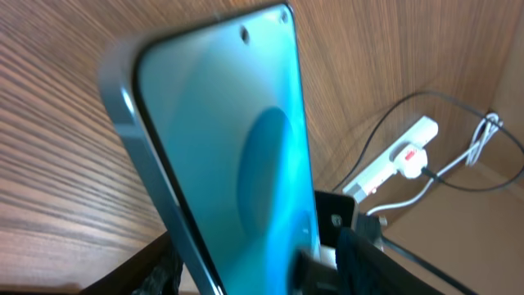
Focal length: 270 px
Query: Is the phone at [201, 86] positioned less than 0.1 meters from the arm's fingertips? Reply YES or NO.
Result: YES
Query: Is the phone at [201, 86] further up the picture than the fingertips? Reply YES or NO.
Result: YES
